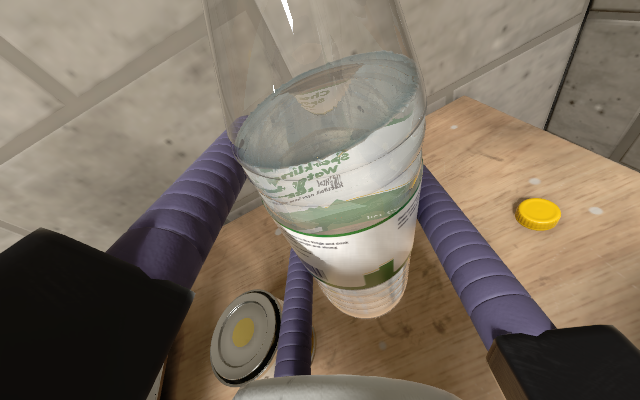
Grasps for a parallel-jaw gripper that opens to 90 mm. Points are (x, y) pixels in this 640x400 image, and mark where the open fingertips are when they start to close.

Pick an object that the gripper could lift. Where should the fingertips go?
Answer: [[502, 206], [574, 227]]

